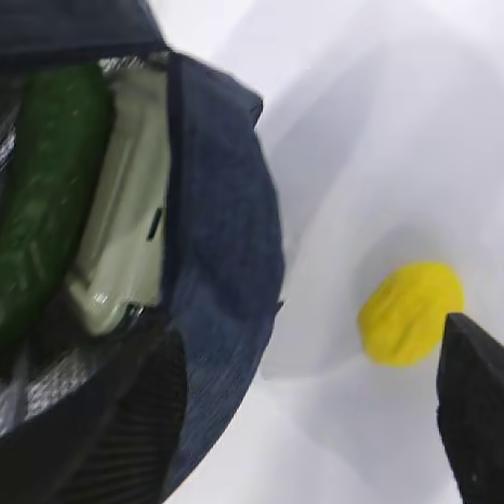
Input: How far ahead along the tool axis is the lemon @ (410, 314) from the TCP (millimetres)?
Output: Around 183 millimetres to go.
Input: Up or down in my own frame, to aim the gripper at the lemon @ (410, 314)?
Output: It's down in the gripper's frame.
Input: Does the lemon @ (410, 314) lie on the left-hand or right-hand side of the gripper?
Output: Right!
